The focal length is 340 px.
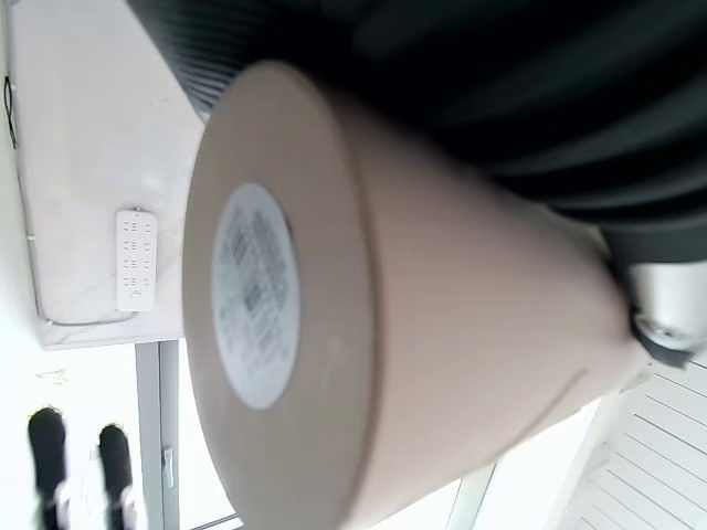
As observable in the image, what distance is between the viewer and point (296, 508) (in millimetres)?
63

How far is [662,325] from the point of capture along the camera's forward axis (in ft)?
0.27

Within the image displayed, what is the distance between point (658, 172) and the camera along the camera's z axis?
54 millimetres

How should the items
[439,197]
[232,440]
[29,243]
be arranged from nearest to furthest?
[439,197]
[232,440]
[29,243]

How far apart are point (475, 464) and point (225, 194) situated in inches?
3.08

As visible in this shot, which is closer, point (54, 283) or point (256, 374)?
point (256, 374)

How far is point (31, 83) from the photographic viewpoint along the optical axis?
0.58 metres

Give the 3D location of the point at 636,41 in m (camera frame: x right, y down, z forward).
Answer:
(0.036, -0.031, 0.043)

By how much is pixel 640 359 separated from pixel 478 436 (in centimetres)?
6.4

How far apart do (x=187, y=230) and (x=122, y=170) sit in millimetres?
746

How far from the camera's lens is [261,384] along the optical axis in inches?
2.85

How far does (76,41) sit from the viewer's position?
1.942 ft

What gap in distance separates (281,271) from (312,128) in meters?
0.03

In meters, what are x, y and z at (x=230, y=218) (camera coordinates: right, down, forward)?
(-0.028, -0.015, 0.077)

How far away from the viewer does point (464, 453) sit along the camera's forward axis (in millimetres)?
67

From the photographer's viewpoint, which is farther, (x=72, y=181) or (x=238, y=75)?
(x=72, y=181)

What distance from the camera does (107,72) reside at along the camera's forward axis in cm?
62.6

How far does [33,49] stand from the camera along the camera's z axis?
57.0 centimetres

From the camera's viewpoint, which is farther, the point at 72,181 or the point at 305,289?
the point at 72,181

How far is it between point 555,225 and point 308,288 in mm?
57

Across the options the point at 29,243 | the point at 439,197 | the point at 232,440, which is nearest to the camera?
the point at 439,197

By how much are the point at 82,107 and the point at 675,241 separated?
84.1cm

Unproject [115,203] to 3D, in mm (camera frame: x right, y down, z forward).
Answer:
(-474, -160, 697)
